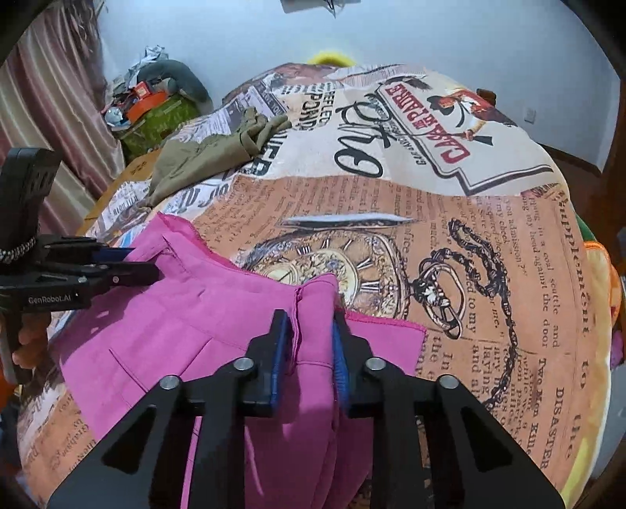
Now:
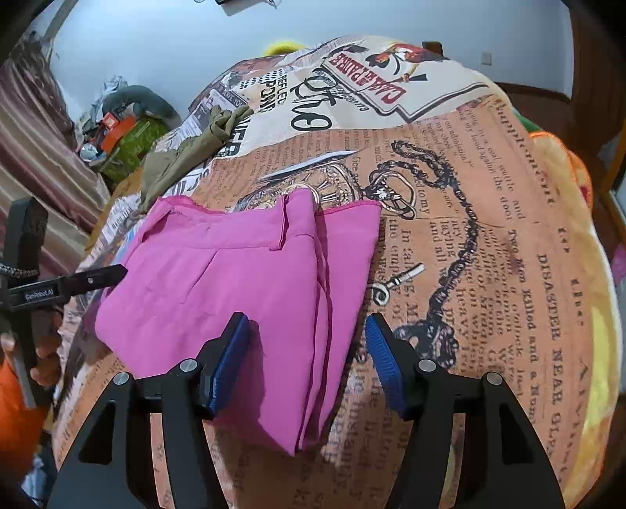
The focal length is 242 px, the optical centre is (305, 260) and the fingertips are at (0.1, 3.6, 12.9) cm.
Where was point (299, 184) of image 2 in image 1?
[335, 253]
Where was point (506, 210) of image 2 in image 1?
[545, 335]
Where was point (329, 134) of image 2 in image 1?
[378, 185]
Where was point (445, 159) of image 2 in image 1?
[500, 257]
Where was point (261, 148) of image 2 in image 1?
[294, 177]
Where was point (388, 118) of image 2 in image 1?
[446, 182]
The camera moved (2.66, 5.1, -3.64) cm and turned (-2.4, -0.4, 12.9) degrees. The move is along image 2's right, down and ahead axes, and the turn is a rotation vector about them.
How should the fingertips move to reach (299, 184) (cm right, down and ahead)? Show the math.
Match in image 1: (335, 253)
Lens distortion: small
Without the rotation = (335, 253) rotated by (2.4, 0.4, -12.9) degrees = (333, 236)
Parallax in y = 236 − 184 = 52 px
Pixels from centre = 236 − 260 = -24 px
Depth = (focal length × move down − pixels from centre × move ahead) / parallax = (242 × 5.1 − (-24) × (-3.64)) / 52 = (1234.2 − 87.36) / 52 = 1146.84 / 52 = 22.1 cm
Right of the camera ≈ -0.6 cm
Down from the camera ≈ -7.2 cm
From the fingertips = (right, down, depth) − fingertips = (-0.6, -7.2, 22.1) − (0.1, 3.6, 12.9) = (-0.7, -10.8, 9.2) cm
If I closed now, would that point be between the fingertips? no
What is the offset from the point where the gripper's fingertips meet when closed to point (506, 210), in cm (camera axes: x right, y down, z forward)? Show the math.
Match in image 1: (545, 335)
Lens distortion: too large to triangulate
Depth by eye ≈ 14.1 cm
Right of the camera ≈ 16.1 cm
Down from the camera ≈ -4.0 cm
From the fingertips = (right, down, depth) − fingertips = (16.1, -4.0, 14.1) − (0.1, 3.6, 12.9) = (16.0, -7.6, 1.2) cm
If I closed now, would that point be between the fingertips? no
